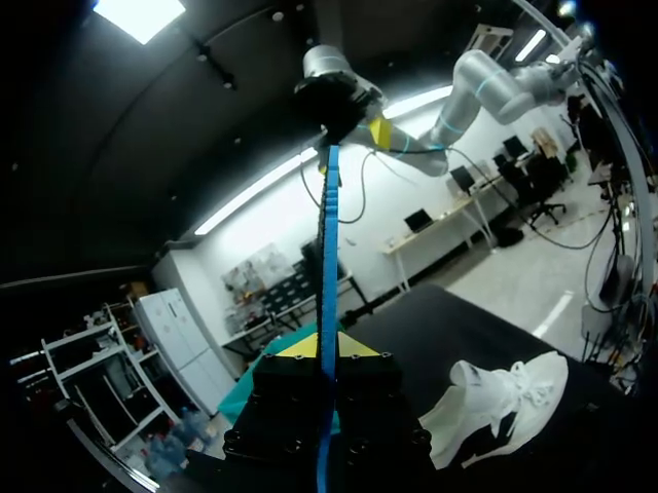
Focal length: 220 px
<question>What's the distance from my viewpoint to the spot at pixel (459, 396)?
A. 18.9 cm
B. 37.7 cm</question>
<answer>A</answer>
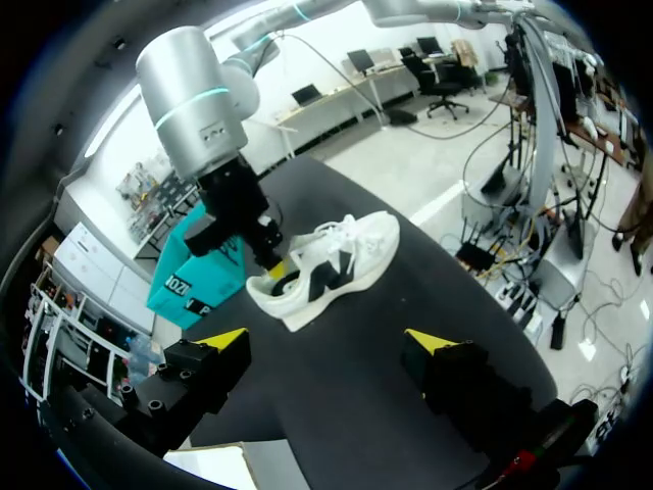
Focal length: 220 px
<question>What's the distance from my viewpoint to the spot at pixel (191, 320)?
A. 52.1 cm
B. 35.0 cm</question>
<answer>A</answer>
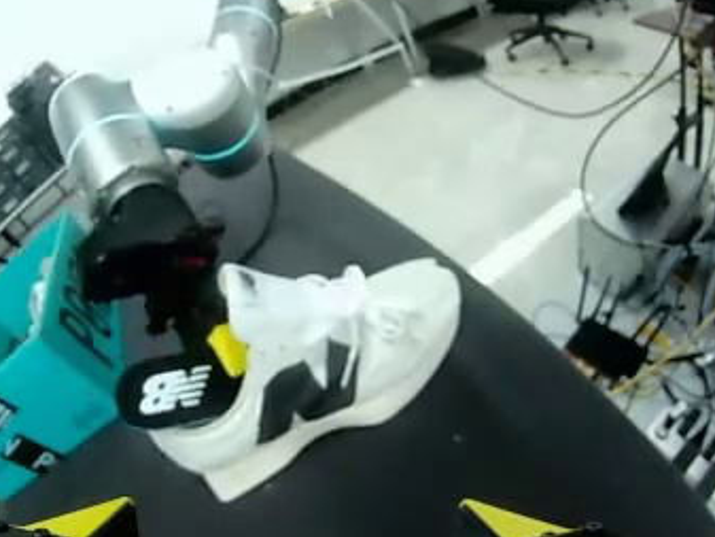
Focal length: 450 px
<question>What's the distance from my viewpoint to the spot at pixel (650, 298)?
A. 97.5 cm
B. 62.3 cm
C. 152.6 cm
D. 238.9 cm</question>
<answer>A</answer>
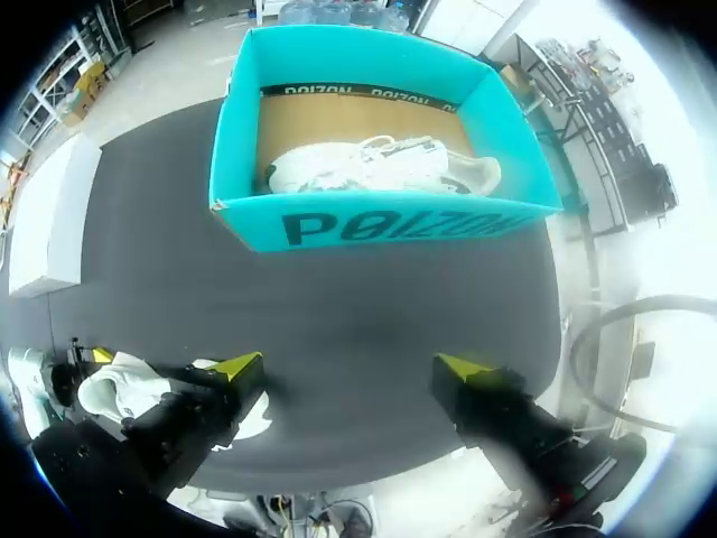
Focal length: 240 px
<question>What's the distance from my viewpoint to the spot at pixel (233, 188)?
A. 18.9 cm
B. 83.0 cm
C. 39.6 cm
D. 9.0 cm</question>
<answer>A</answer>
